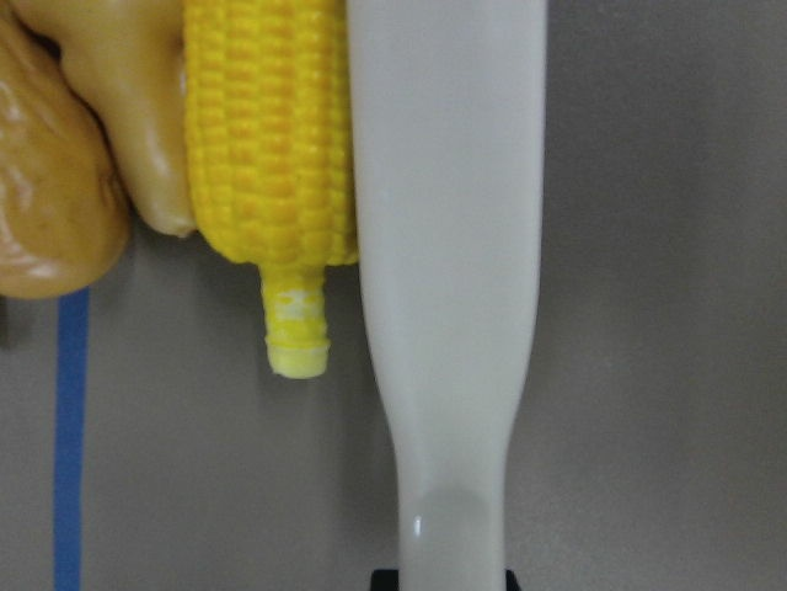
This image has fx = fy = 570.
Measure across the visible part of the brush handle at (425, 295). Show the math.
True size: about 3.8 cm
Edges: (363, 295), (536, 295)
Size in pixels = 536 - 363 = 173 px
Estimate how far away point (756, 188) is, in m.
0.163
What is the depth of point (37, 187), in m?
0.141
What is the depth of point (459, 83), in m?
0.109
